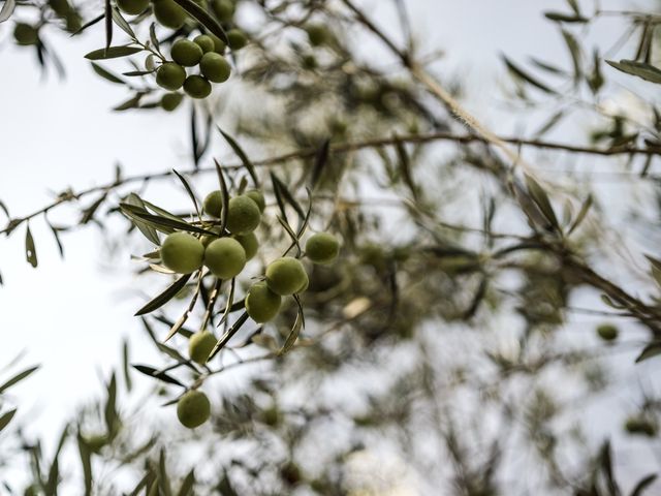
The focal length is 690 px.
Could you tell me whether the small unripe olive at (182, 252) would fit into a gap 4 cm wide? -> Yep
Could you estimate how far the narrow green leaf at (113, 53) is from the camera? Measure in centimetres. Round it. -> 37 cm
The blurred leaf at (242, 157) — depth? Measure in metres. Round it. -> 0.37 m
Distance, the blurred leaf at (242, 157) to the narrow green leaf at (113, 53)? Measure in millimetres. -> 89 mm
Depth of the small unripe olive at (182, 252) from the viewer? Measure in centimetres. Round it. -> 32 cm
